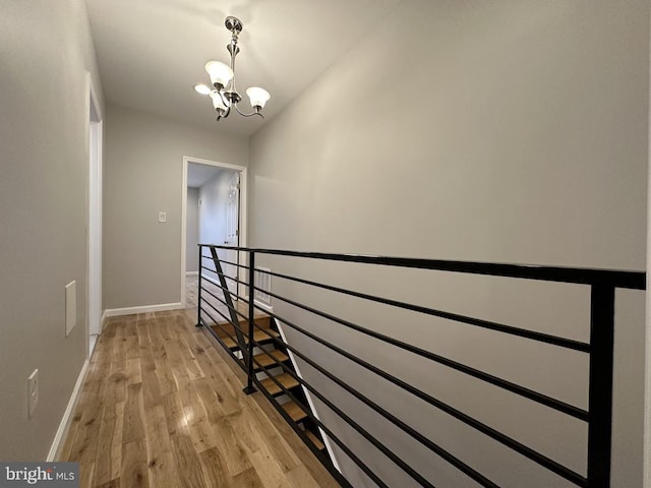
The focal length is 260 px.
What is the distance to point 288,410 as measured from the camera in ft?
7.84

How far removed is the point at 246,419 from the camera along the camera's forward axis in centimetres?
135

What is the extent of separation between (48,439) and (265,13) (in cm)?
256

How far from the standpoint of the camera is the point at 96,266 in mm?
2561

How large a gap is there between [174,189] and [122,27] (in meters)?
1.75

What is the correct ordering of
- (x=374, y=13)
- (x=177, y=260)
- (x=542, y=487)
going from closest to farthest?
(x=542, y=487)
(x=374, y=13)
(x=177, y=260)

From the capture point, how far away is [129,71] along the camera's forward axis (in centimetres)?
243

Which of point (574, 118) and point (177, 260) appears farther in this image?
point (177, 260)

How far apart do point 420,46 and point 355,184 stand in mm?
941

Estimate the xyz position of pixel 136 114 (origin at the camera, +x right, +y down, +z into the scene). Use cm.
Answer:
(-226, -155, 316)

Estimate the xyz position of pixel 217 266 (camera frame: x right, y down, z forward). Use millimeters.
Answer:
(-1039, 219, 2527)

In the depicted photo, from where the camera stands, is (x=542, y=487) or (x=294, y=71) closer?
(x=542, y=487)

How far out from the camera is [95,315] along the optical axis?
97.7 inches

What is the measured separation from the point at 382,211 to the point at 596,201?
3.48 ft

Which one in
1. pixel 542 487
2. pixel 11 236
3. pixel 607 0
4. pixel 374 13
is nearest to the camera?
pixel 11 236

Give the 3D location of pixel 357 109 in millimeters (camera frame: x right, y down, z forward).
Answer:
(251, -1055, 2064)

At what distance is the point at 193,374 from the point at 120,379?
0.44 m

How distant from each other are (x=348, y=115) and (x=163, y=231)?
106 inches

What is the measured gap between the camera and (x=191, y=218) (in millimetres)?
6539

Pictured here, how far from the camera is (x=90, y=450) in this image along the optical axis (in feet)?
3.73

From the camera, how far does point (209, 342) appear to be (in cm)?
235

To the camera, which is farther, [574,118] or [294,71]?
[294,71]

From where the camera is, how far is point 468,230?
1.37 m
